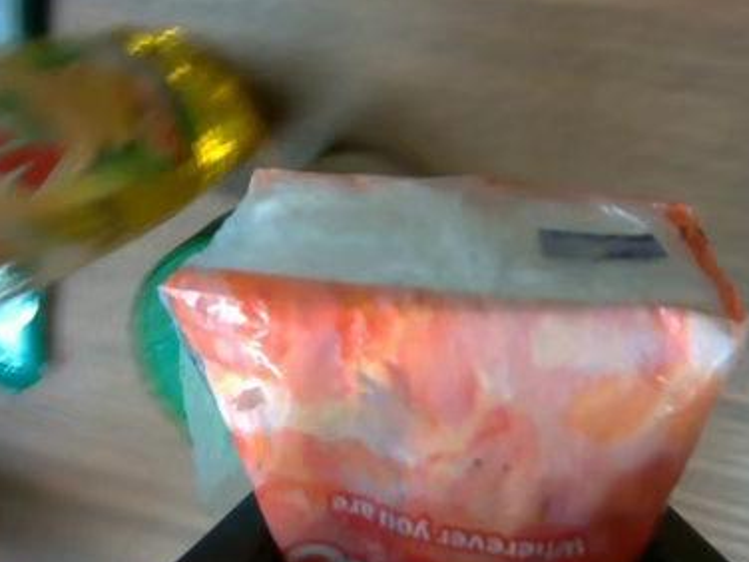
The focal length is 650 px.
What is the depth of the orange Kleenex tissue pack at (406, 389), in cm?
5.9
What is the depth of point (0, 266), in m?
0.14
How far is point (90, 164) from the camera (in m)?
0.16
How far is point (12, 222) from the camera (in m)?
0.14
